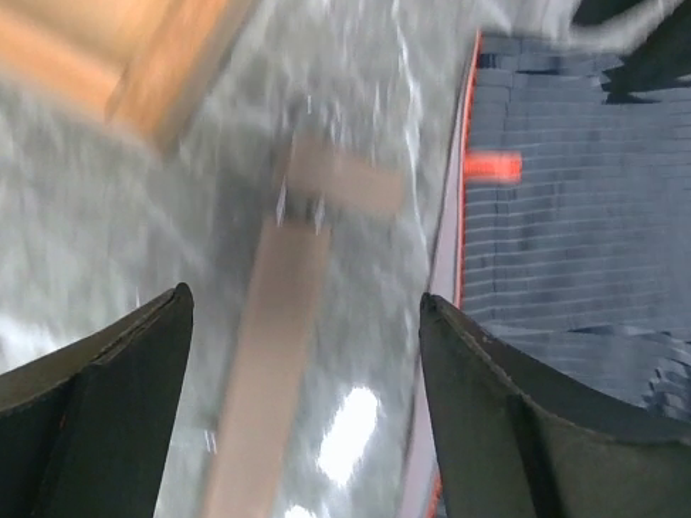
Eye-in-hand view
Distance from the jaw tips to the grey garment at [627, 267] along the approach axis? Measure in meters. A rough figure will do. Around 0.09 m to go.
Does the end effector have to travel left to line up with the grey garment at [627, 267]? no
